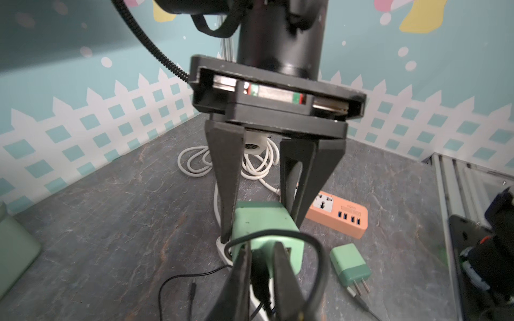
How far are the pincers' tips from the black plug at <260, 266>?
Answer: 0.009 m away.
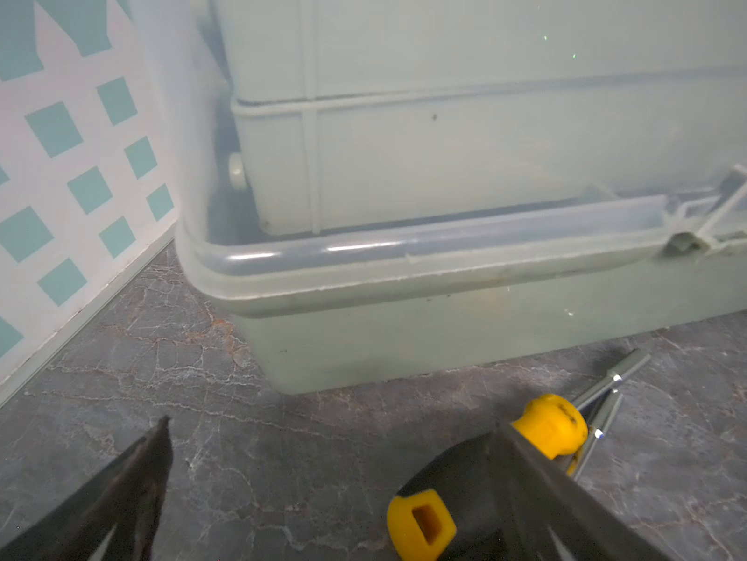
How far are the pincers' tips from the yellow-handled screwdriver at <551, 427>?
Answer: 0.117 m away.
